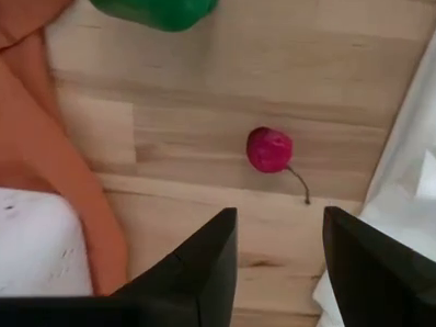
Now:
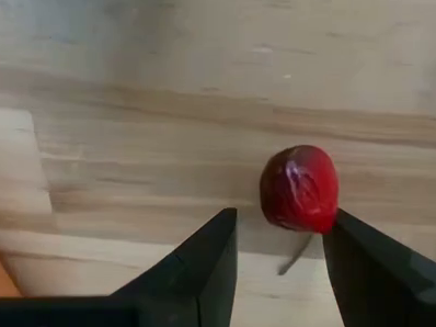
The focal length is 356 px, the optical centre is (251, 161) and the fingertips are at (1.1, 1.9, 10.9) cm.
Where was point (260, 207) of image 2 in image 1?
[249, 162]
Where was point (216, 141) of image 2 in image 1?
[232, 120]
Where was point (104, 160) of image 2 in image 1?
[169, 131]
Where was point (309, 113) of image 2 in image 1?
[283, 105]
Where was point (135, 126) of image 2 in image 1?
[188, 111]
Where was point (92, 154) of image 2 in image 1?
[163, 127]
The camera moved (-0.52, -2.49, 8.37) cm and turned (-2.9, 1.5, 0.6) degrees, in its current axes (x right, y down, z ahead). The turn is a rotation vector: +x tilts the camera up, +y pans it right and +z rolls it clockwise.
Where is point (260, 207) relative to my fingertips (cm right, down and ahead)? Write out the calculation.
In image 1: (249, 162)
Lens distortion: small
With the camera's turn undone = (249, 162) rotated by (2.9, -1.5, -0.6) degrees = (240, 144)
Parallax in y = 144 - 207 = -63 px
Pixels from centre = 144 - 161 = -17 px
Depth = (focal length · move down - pixels from centre · move ahead) / parallax = (356 · (-2.49) - (-17) · 8.37) / (-63) = (-886.44 - (-142.29)) / (-63) = -744.15 / (-63) = 11.8 cm
Right of the camera = (x - centre x) · depth / focal length = (260 - 251) · 11.8 / 356 = 0.3 cm
Down from the camera = (y - centre y) · depth / focal length = (207 - 161) · 11.8 / 356 = 1.5 cm
Offset = (right, down, depth) - fingertips = (0.3, 1.5, 11.8) - (1.1, 1.9, 10.9) = (-0.8, -0.4, 0.9) cm
Between the fingers? maybe
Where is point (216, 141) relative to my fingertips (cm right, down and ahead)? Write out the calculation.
In image 1: (232, 120)
Lens distortion: small
With the camera's turn undone = (232, 120) rotated by (2.9, -1.5, -0.6) degrees = (222, 102)
Parallax in y = 102 - 141 = -39 px
Pixels from centre = 102 - 161 = -59 px
Depth = (focal length · move down - pixels from centre · move ahead) / parallax = (356 · (-2.49) - (-59) · 8.37) / (-39) = (-886.44 - (-493.83)) / (-39) = -392.61 / (-39) = 10.1 cm
Right of the camera = (x - centre x) · depth / focal length = (216 - 251) · 10.1 / 356 = -1.0 cm
Down from the camera = (y - centre y) · depth / focal length = (141 - 161) · 10.1 / 356 = -0.6 cm
Offset = (right, down, depth) - fingertips = (-1.0, -0.6, 10.1) - (1.1, 1.9, 10.9) = (-2.1, -2.5, -0.8) cm
Between the fingers? no
